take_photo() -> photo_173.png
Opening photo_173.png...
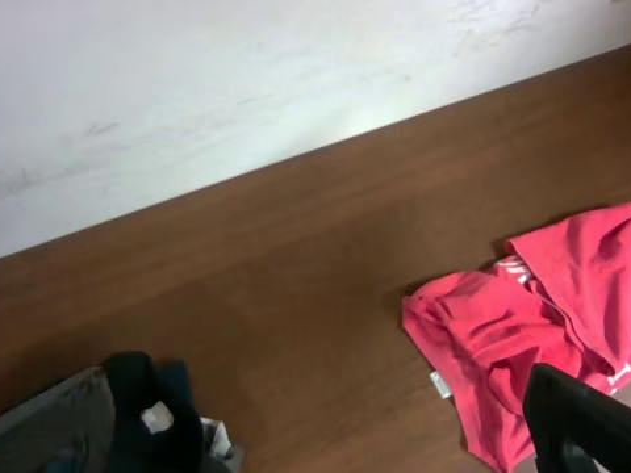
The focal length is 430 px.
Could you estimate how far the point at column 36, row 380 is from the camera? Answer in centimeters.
approx. 53.6 cm
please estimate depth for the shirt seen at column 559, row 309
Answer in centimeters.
approx. 55.9 cm
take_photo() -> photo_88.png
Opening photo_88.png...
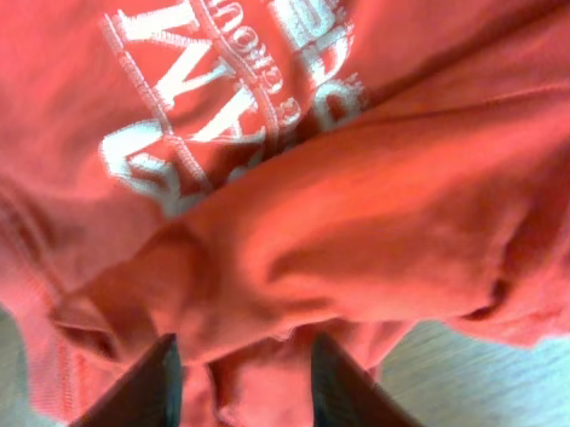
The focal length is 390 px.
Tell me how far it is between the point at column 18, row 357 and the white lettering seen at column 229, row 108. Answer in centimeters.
approx. 13.0 cm
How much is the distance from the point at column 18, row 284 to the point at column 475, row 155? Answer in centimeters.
approx. 16.4 cm
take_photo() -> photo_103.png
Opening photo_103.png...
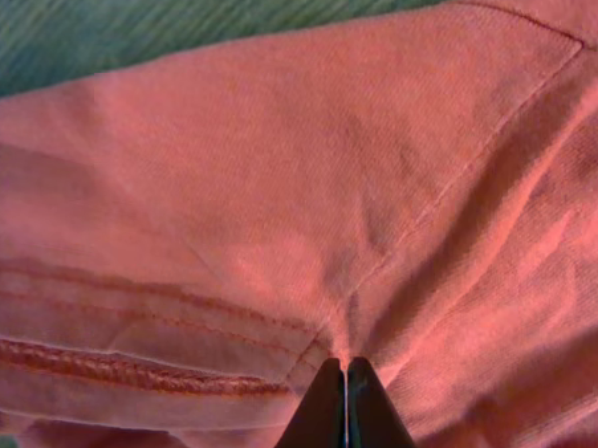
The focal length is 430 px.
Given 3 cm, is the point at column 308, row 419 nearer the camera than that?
no
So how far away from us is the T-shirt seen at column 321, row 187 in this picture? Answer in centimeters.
approx. 9.3 cm
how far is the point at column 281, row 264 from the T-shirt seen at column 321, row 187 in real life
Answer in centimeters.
approx. 2.0 cm
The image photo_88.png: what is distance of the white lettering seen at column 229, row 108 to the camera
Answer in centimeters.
approx. 12.9 cm
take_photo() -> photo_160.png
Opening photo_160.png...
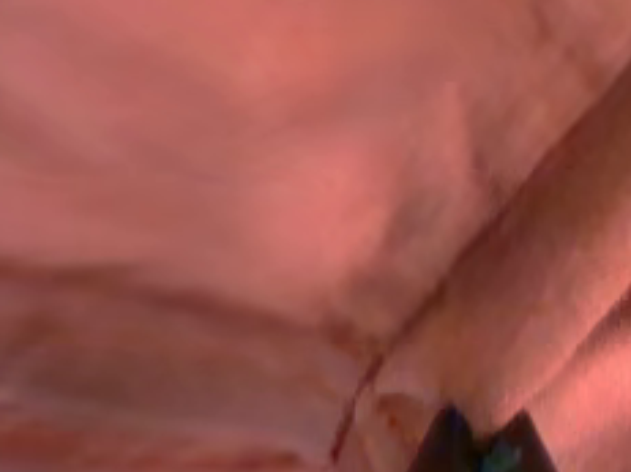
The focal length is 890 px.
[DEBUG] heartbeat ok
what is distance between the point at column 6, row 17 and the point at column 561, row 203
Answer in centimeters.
approx. 7.3 cm
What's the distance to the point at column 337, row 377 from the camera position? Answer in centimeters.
approx. 11.7 cm
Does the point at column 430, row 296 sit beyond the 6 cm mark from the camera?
yes
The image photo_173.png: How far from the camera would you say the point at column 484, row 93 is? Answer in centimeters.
approx. 80.0 cm
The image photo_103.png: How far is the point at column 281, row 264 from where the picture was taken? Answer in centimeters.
approx. 9.9 cm
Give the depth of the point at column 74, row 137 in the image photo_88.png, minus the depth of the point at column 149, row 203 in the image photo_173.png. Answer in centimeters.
-53.8 cm
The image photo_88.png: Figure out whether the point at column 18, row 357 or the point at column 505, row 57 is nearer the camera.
the point at column 505, row 57
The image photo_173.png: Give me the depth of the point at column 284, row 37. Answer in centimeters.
approx. 52.4 cm
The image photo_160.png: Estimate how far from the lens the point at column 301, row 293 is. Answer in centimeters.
approx. 11.7 cm
